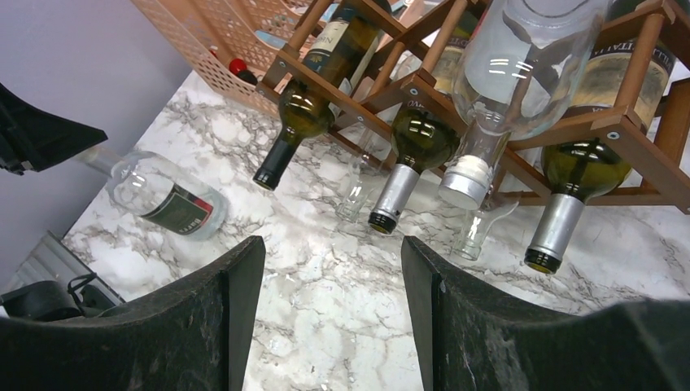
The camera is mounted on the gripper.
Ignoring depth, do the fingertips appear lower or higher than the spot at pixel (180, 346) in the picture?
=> Higher.
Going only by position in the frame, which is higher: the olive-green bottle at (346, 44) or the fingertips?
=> The olive-green bottle at (346, 44).
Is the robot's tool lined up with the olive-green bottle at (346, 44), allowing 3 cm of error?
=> No.
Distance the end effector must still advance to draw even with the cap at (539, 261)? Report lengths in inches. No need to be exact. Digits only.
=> 3
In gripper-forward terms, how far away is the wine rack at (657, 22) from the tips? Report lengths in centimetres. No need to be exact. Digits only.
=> 19
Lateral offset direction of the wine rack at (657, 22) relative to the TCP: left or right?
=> right
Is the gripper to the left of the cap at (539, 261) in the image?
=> Yes.
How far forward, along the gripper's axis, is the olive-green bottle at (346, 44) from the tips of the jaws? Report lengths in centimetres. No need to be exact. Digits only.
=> 34
